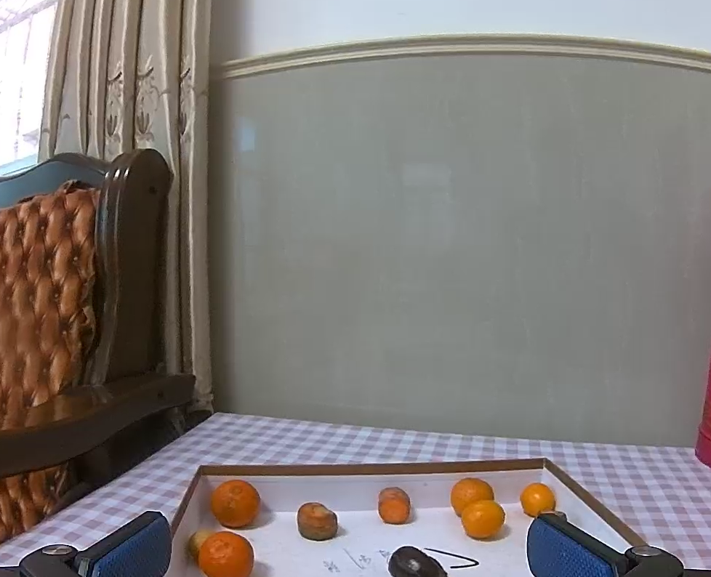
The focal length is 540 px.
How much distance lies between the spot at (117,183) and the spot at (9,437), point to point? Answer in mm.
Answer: 385 mm.
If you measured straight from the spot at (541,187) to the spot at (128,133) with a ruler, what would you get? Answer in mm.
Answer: 618 mm.
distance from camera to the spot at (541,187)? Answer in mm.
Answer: 700 mm.
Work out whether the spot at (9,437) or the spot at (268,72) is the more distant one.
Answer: The spot at (268,72).
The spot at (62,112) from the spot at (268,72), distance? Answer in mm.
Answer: 366 mm.
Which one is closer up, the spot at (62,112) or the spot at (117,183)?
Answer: The spot at (117,183).
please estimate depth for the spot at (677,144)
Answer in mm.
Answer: 644 mm.
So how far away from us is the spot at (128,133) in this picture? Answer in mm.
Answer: 786 mm.
